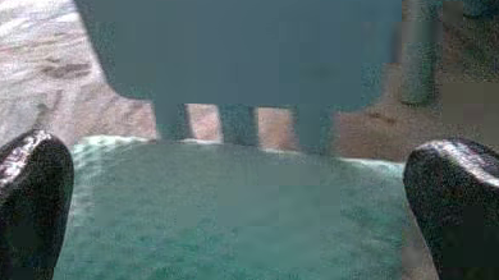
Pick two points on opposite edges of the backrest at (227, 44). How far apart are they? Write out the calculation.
Actual size ≈ 35.2 cm
Endpoints: (92, 44), (390, 44)
Size in the image = 390 - 92 = 298 px
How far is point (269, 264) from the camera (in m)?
0.465
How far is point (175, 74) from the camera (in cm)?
63.6
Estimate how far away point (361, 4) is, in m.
0.504
